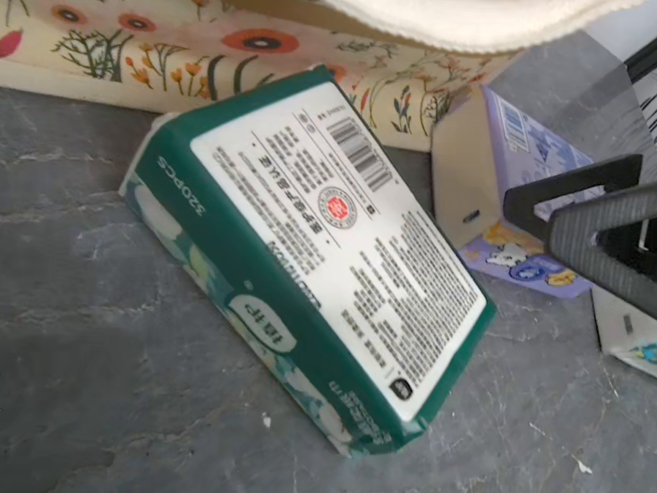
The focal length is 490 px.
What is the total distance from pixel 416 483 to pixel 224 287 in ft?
0.428

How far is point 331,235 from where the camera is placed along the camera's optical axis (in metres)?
0.196

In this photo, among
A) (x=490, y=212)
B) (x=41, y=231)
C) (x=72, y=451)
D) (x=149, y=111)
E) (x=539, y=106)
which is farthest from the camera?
(x=539, y=106)

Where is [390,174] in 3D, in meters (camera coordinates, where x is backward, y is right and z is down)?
(-0.227, 0.030, -0.031)

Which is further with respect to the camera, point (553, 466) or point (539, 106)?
point (539, 106)

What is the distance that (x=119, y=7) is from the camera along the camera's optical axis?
8.31 inches

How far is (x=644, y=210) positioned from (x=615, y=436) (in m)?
0.273

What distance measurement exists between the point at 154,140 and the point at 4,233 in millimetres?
62

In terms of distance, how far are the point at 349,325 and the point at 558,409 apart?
21.2 cm

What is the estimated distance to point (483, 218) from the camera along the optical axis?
0.912ft

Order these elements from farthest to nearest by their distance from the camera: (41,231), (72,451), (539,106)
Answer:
(539,106) > (41,231) > (72,451)

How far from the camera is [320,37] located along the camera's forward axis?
8.93 inches

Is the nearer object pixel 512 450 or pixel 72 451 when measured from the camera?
pixel 72 451

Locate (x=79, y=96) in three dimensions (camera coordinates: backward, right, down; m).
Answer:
(-0.235, -0.097, -0.057)

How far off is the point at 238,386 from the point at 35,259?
0.083 m

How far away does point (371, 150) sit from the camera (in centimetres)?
22.7

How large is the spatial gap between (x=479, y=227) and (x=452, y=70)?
89mm

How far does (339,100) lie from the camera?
229 millimetres

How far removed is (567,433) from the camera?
1.019 feet

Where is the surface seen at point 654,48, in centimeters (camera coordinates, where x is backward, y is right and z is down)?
(-69.6, 52.1, -30.1)

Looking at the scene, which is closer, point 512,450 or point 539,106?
point 512,450

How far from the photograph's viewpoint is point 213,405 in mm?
212

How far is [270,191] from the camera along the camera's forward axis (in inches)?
7.50
